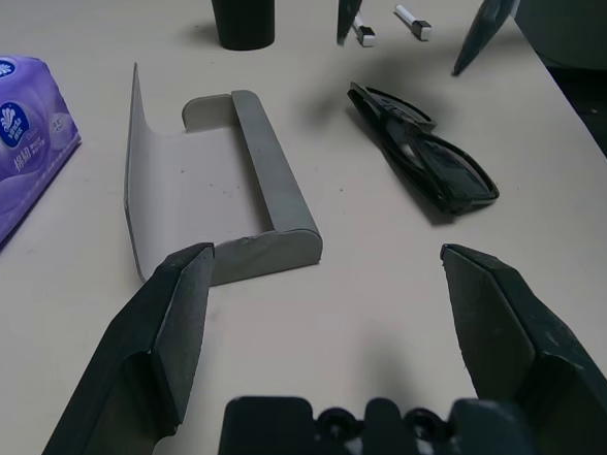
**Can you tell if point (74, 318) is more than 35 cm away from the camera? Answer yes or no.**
no

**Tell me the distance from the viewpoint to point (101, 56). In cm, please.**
From the lens, point (101, 56) is about 45 cm away.

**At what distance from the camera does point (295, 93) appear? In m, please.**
Along the camera's viewing axis, point (295, 93) is 0.36 m out.

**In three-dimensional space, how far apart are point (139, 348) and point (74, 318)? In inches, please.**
Straight-line distance, point (139, 348) to point (74, 318): 5 in.

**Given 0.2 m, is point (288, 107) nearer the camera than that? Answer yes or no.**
no

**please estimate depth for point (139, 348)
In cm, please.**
The camera sees point (139, 348) at a depth of 8 cm.

